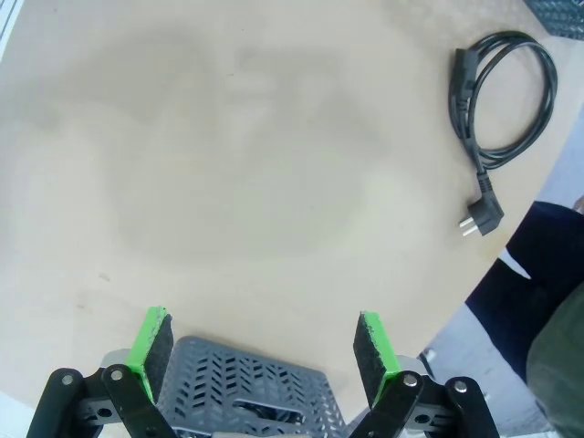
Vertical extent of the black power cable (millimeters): 34
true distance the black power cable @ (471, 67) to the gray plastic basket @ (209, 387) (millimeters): 381
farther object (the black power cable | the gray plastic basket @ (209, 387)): gray plastic basket
